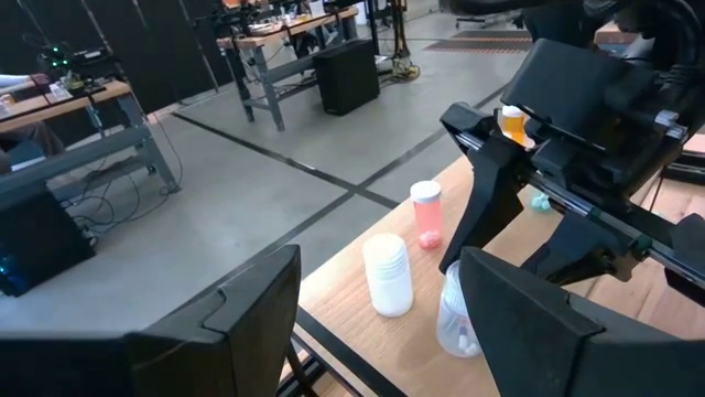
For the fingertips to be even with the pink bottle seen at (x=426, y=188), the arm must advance 199 millimeters.
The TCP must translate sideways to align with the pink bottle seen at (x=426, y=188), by 52 millimeters right.
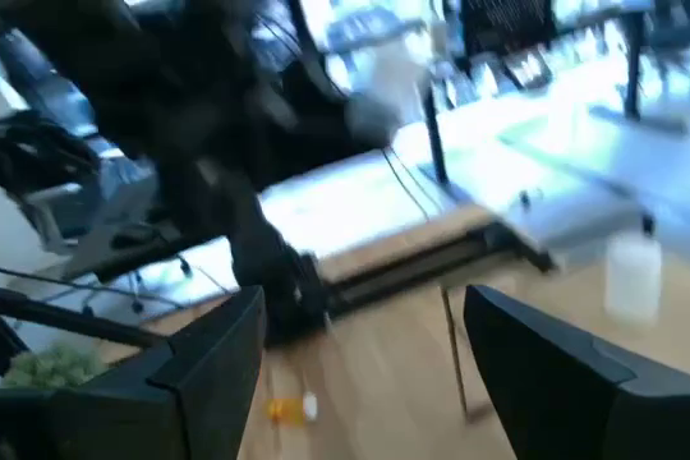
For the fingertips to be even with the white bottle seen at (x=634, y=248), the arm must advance 177 millimeters.
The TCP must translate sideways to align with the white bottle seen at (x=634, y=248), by 207 millimeters right.
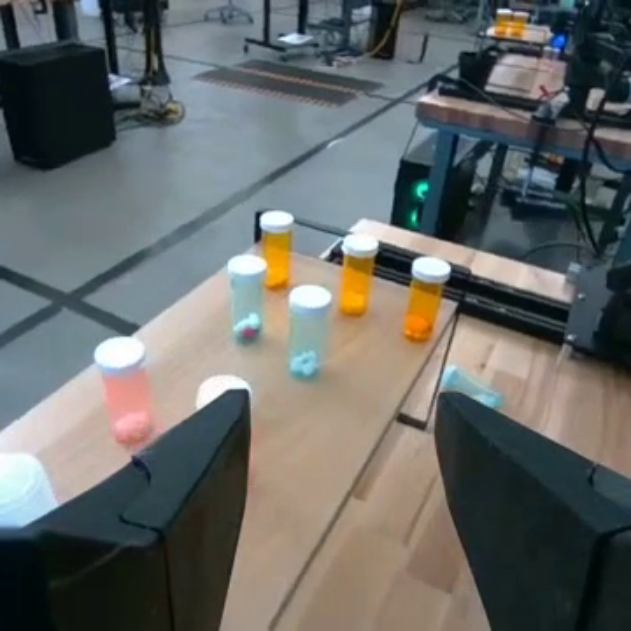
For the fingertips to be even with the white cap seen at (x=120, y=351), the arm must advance 184 millimeters.
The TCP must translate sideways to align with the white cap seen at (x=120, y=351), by 109 millimeters left.
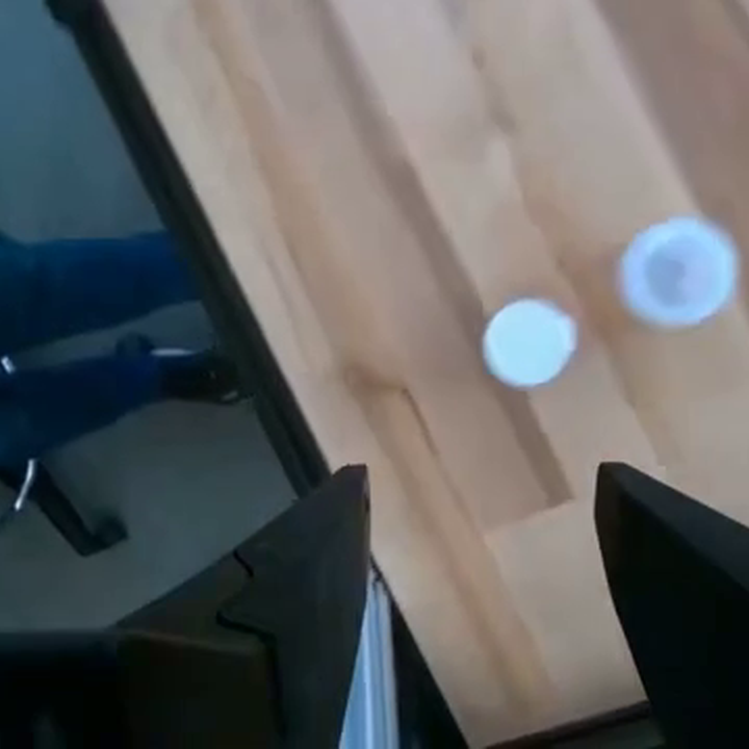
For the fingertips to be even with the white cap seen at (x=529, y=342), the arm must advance 102 millimeters.
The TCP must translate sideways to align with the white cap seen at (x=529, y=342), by 19 millimeters right.
